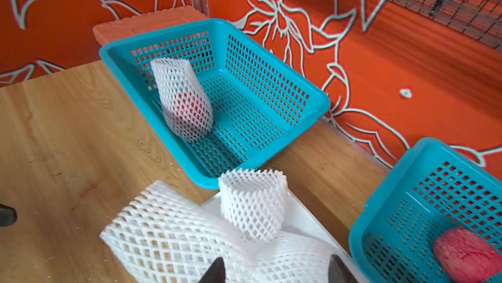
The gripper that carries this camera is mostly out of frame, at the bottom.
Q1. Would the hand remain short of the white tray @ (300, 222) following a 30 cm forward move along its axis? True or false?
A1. False.

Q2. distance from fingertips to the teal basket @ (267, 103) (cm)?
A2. 40

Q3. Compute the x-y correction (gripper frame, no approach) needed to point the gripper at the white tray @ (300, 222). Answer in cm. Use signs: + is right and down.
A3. (3, 12)

